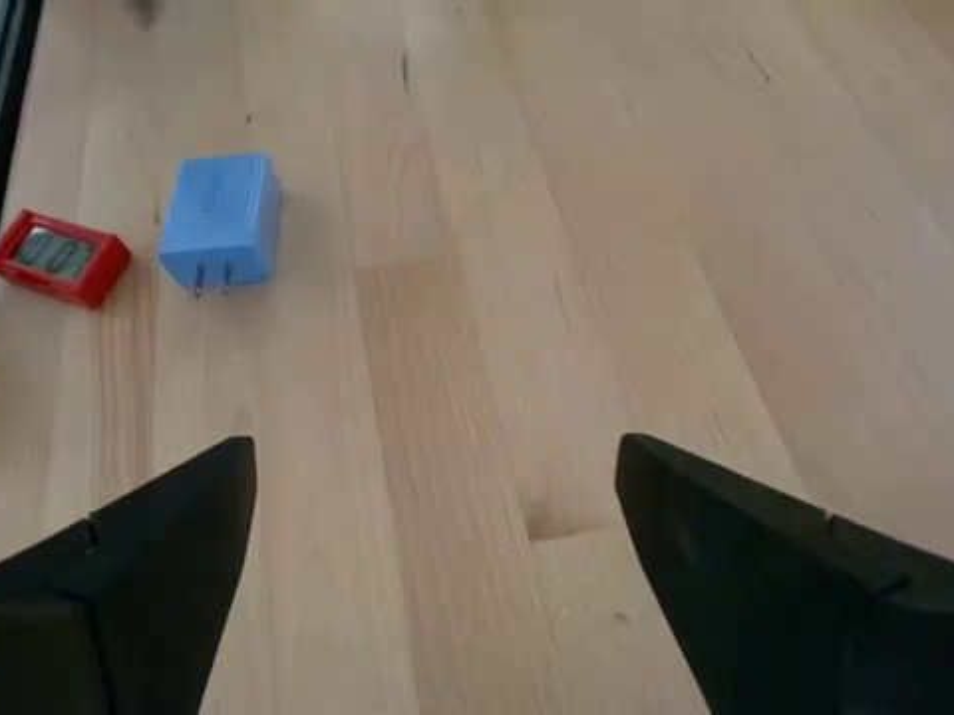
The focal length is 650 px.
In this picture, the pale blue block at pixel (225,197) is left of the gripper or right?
Left for the pale blue block at pixel (225,197).
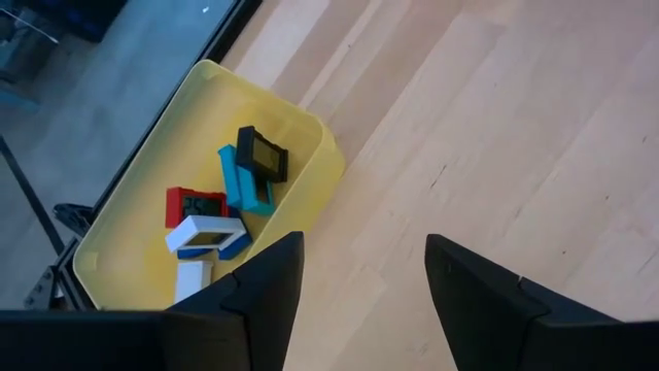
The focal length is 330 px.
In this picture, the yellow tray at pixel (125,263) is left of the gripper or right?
Left for the yellow tray at pixel (125,263).
